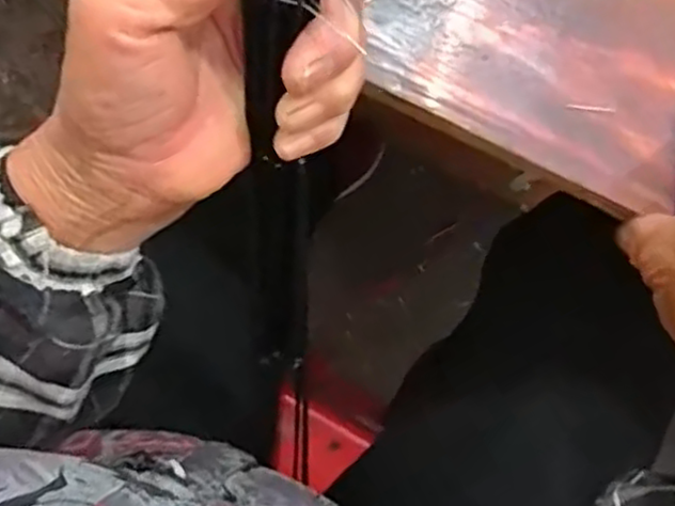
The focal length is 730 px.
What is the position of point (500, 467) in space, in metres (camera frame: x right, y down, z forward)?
(0.098, 0.128, 0.427)

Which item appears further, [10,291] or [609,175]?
[609,175]

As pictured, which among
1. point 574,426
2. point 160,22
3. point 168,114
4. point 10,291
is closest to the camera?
point 160,22

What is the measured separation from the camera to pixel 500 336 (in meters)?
0.462

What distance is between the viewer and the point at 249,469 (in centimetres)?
41.6

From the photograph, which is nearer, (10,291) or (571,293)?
(10,291)

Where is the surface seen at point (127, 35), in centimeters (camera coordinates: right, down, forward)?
(-5.8, -6.2, 21.6)

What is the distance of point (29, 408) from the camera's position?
0.973ft

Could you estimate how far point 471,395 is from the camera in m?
0.452

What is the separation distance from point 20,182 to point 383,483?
0.989ft

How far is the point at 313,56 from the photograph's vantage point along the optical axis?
23.4cm

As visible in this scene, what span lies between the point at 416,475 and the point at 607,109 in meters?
0.257

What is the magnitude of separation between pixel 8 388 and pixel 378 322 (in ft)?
2.803

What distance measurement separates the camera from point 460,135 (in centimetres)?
32.9

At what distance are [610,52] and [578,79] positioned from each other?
2.1cm

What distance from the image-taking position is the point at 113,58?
0.722 feet

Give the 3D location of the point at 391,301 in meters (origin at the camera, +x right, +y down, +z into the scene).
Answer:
(0.086, 0.074, 1.119)

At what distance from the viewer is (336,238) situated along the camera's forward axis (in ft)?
3.772

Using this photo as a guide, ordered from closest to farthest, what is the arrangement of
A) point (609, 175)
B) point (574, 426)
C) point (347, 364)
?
point (609, 175) < point (574, 426) < point (347, 364)

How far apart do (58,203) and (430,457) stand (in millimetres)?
286

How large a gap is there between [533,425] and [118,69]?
12.16 inches

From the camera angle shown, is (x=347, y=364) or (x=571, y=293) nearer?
(x=571, y=293)

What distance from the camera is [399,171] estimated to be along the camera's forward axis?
111.6 centimetres
